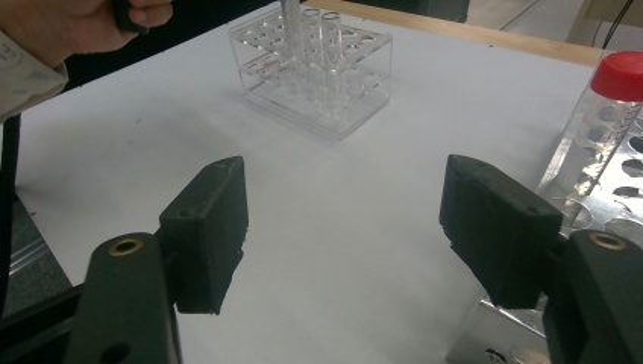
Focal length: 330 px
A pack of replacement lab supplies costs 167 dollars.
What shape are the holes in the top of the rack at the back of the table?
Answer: Round
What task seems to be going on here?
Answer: Lab tubes seem to be getting handled or sorted among racks with a gripper.
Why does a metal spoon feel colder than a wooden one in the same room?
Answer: Metal conducts heat away from your hand faster than wood does.
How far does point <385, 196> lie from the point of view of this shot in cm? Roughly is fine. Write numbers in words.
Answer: Twenty-six centimetres
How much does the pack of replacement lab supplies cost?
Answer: The pack costs 167 dollars.
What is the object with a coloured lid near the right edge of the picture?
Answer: A capped plastic tube
